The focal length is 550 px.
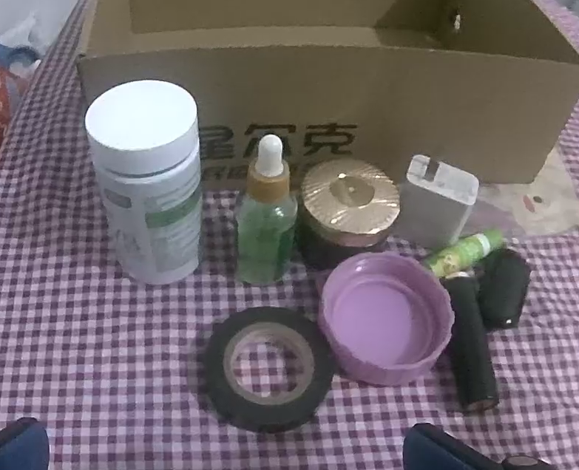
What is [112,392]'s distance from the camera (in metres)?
0.259

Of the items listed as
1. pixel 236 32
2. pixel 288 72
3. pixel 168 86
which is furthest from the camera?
pixel 236 32

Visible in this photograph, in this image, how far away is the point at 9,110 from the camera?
0.798 metres

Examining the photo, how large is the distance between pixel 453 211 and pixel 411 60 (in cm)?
8.7

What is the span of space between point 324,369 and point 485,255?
0.436 feet

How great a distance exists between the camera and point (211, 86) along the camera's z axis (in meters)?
0.282

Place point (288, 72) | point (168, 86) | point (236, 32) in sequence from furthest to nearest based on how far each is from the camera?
point (236, 32) > point (288, 72) > point (168, 86)

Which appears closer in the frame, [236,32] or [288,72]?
[288,72]

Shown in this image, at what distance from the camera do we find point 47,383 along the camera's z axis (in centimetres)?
25.8

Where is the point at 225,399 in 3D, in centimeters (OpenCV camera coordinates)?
(-2.9, 7.7, 25.2)

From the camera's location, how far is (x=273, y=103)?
11.73 inches

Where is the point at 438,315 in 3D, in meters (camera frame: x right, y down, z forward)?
(0.081, 0.042, 0.292)

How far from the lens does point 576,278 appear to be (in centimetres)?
33.6

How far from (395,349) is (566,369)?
11.0 centimetres

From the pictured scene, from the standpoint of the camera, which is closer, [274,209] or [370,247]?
[274,209]

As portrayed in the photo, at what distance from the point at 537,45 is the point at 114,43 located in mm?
295

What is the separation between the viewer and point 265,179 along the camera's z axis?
0.252 meters

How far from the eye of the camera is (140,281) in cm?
29.8

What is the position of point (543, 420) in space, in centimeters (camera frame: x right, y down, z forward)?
(14.2, 9.6, 27.0)

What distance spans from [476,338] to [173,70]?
20.7cm

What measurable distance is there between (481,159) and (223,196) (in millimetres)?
173

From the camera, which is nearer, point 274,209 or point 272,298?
point 274,209

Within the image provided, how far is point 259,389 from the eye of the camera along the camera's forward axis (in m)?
0.263
